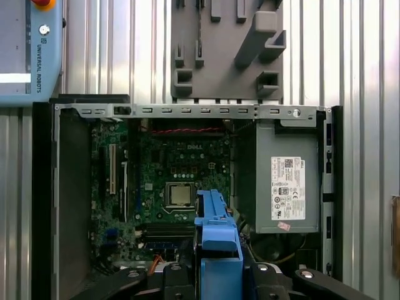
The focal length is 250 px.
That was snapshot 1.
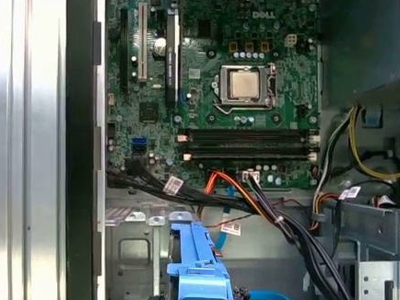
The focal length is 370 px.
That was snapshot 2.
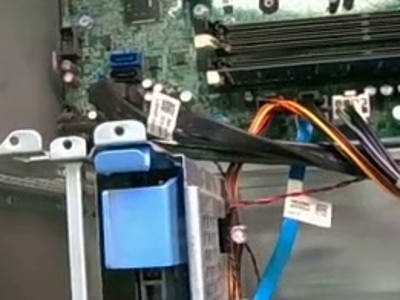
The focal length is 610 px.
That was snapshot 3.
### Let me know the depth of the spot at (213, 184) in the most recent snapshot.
263 mm

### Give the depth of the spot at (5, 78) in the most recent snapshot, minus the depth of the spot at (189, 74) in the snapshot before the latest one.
-119 mm

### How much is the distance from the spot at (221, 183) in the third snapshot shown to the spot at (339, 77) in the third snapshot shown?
96 mm

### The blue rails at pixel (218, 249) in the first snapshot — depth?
127 mm

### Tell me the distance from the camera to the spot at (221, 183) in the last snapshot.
282 mm

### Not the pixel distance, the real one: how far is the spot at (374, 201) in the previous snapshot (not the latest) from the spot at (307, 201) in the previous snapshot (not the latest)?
76 mm

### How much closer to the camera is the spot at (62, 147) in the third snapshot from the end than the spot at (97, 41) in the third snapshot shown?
72 mm

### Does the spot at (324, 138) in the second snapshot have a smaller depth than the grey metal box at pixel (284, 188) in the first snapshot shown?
no

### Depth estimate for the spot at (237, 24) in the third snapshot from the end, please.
451 mm

